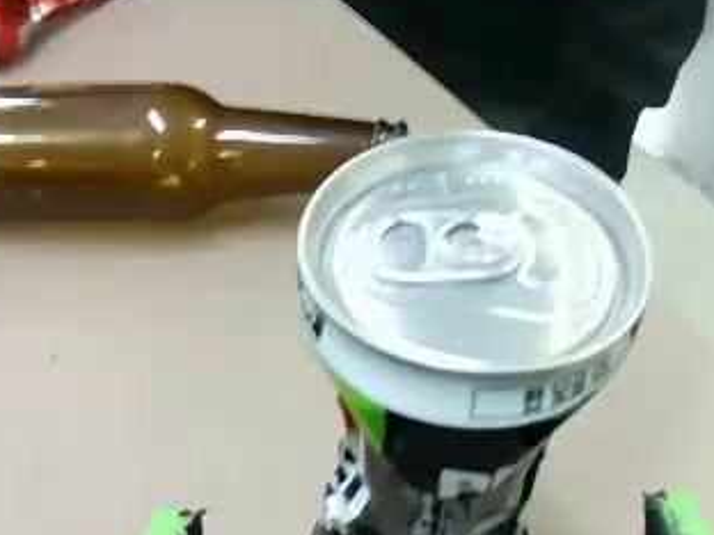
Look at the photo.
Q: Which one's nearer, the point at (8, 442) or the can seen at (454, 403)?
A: The can seen at (454, 403) is closer to the camera.
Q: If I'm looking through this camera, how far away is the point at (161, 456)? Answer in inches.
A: Its depth is about 9.8 in.
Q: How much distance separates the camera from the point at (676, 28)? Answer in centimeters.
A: It's about 51.5 cm away.
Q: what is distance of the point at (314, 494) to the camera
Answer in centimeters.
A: 23.6 cm from the camera.
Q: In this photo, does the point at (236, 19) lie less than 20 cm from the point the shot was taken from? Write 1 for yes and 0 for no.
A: 0
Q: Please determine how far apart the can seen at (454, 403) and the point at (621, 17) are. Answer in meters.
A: roughly 0.464 m
